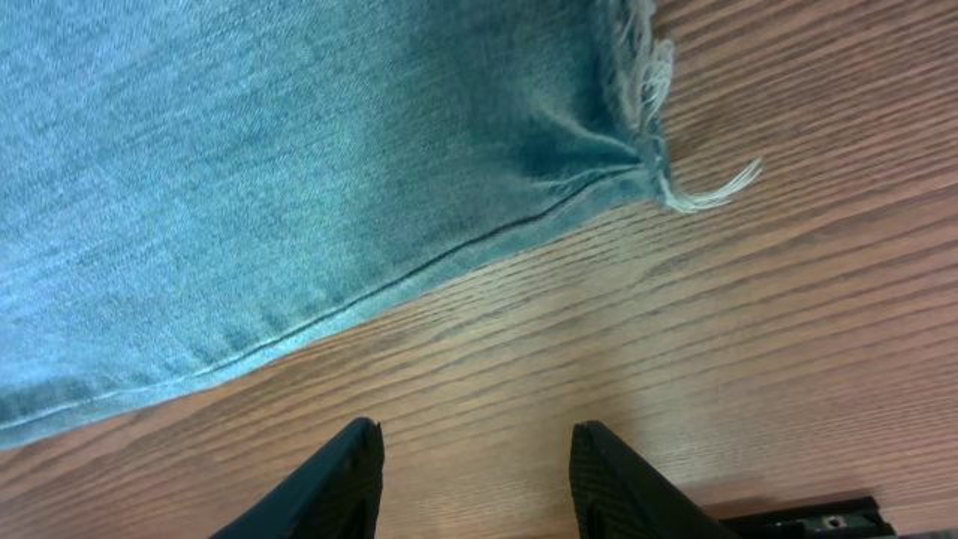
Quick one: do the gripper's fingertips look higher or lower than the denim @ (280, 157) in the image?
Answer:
lower
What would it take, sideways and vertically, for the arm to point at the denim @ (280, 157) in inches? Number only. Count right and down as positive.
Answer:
(-2.2, -1.7)
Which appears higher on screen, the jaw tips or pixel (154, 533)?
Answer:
the jaw tips
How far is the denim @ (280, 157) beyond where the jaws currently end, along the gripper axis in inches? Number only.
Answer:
2.6
